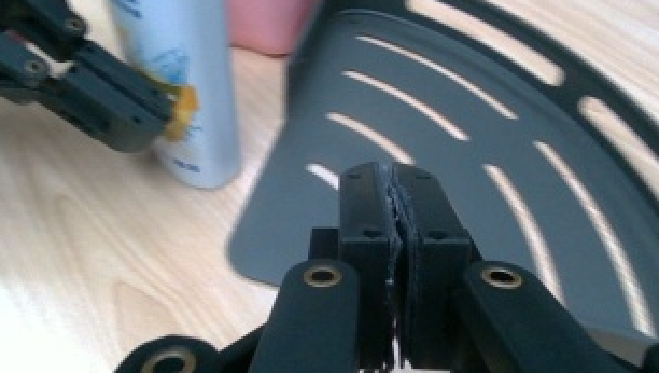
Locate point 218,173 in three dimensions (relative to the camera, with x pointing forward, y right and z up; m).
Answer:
(0.228, -0.054, 0.006)

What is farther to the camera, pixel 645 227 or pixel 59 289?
pixel 645 227

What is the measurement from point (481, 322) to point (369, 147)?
19.8 cm

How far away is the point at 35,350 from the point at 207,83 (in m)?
0.123

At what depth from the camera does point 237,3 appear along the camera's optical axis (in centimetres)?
27.6

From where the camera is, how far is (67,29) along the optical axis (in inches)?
6.61

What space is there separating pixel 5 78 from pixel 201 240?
9.9 cm

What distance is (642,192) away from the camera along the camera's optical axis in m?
0.246

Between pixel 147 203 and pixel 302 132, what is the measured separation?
8.9 centimetres

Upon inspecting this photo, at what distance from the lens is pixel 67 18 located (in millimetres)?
169

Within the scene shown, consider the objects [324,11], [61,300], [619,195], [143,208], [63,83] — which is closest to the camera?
[63,83]

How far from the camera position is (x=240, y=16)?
0.283m

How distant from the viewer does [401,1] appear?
320 mm

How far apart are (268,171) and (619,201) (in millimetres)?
187

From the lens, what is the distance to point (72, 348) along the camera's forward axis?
184 millimetres

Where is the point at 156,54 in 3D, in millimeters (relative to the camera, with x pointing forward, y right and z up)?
(173, -64, 48)

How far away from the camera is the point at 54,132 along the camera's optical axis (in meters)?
0.249

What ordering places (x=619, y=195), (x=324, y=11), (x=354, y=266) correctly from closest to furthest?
(x=354, y=266)
(x=619, y=195)
(x=324, y=11)

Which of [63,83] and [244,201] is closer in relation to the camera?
[63,83]

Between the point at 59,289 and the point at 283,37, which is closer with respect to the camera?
the point at 59,289

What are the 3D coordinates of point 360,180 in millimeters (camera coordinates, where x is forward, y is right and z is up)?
(103, 7, 1)

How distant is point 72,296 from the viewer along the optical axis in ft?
0.644

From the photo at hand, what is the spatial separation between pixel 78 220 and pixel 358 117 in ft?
0.504
